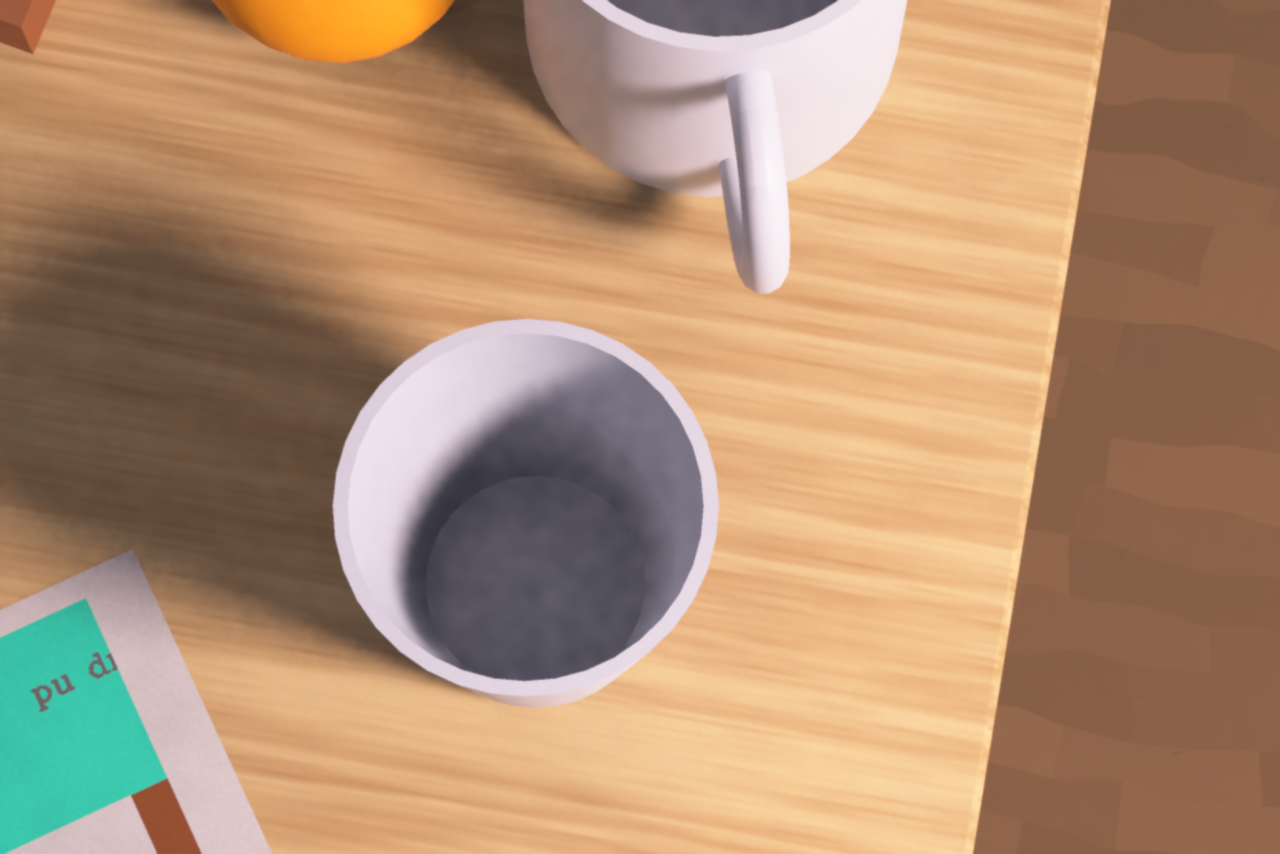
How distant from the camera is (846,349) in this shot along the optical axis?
93.8cm

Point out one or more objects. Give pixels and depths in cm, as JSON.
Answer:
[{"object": "cup", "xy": [526, 510], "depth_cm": 92.5}]

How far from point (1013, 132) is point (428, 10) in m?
0.137

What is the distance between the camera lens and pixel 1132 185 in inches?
68.48

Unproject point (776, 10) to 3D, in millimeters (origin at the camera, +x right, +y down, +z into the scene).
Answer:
(31, -95, 952)

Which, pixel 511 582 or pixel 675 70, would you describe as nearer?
pixel 675 70

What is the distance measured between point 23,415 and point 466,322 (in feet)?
0.332

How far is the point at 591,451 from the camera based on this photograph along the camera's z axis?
35.59 inches

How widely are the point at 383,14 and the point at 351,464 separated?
4.64 inches

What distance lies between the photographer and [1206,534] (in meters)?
1.706

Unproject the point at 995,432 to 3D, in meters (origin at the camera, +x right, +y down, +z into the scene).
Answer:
(0.080, 0.001, 0.933)

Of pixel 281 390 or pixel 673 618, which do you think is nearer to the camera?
pixel 673 618

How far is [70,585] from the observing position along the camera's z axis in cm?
92.5

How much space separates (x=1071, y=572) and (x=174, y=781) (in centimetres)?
83.5

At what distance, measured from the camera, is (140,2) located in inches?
37.64

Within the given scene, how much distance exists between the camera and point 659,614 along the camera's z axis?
86.0 centimetres

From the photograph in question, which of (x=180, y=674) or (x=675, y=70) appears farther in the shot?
(x=180, y=674)

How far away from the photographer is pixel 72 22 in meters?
0.955
